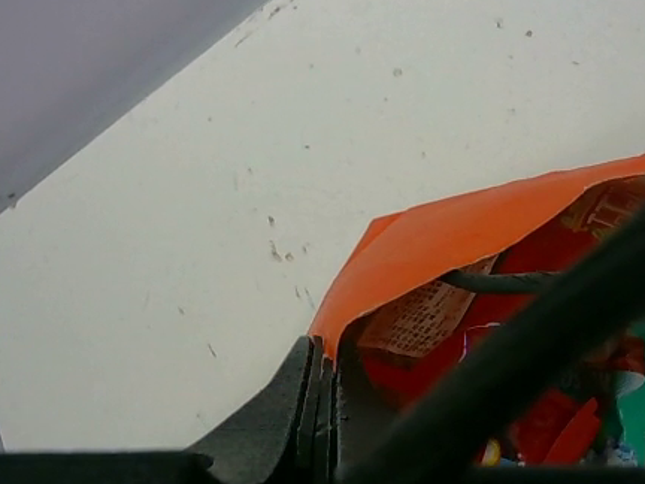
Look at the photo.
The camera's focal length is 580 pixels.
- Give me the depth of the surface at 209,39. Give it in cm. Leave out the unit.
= 59.1
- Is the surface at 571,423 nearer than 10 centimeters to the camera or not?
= No
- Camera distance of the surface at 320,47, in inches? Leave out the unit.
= 21.1
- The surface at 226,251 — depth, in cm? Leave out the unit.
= 49.8
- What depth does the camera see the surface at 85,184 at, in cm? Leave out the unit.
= 58.5
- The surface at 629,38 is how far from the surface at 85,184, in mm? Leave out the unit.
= 495
